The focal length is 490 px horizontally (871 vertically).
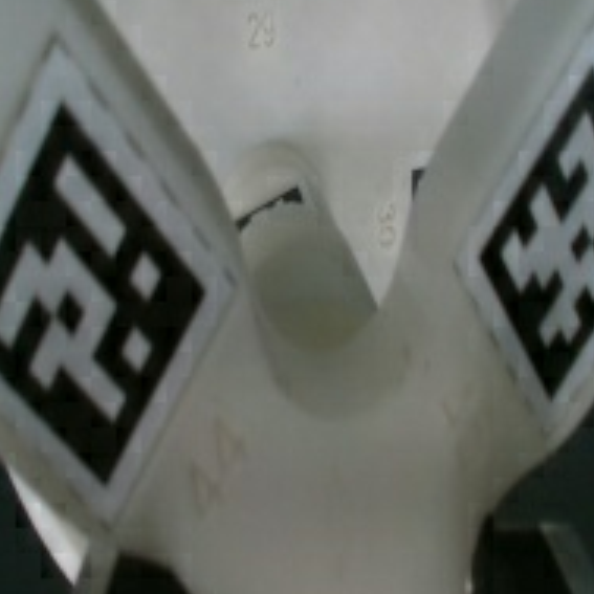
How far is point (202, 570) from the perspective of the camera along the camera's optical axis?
0.07 metres

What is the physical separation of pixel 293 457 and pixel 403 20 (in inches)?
5.29

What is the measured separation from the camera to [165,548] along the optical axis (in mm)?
67

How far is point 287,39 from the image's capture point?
0.567ft

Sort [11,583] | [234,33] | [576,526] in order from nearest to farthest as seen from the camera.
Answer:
[234,33] → [11,583] → [576,526]

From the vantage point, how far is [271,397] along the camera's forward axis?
2.55 inches

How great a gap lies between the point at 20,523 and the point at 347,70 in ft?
0.52

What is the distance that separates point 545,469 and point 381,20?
0.14m

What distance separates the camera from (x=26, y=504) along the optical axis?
186 mm

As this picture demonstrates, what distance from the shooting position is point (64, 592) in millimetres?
204

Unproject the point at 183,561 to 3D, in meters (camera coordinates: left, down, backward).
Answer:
(0.015, 0.020, -0.068)

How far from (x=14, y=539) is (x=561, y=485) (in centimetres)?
23.3

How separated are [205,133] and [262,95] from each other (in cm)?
2.1

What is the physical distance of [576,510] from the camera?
9.03 inches

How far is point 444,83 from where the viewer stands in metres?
0.18

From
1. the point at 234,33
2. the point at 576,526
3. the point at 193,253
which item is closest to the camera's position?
the point at 193,253

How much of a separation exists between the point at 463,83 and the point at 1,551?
0.20 meters

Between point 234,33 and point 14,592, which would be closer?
point 234,33

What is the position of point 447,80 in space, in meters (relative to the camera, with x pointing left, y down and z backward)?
(-0.055, -0.045, -0.182)

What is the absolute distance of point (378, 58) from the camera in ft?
0.58

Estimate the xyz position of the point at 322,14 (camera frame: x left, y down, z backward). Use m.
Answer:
(-0.009, -0.055, -0.172)

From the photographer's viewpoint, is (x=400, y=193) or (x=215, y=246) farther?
(x=400, y=193)

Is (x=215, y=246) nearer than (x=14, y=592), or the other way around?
(x=215, y=246)
